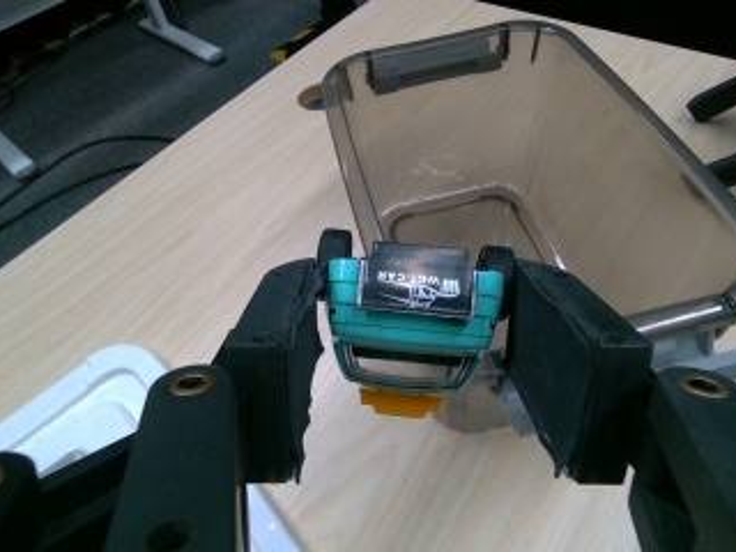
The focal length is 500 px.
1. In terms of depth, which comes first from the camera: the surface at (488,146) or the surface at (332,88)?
The surface at (332,88)
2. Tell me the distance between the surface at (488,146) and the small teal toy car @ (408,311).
About 329 mm
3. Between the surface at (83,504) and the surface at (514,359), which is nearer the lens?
The surface at (83,504)
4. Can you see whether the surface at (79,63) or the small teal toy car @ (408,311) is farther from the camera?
The surface at (79,63)
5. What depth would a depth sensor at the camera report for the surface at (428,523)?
About 275 mm
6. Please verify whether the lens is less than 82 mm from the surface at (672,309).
No
